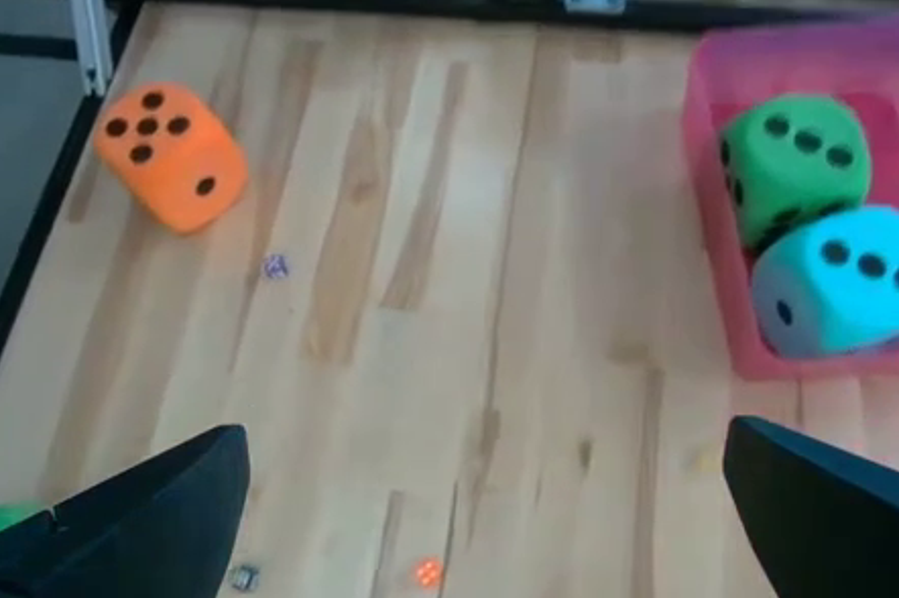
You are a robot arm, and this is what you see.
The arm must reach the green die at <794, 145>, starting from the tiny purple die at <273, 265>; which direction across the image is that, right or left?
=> right
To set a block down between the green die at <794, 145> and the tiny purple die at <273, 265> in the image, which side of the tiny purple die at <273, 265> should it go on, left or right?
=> right
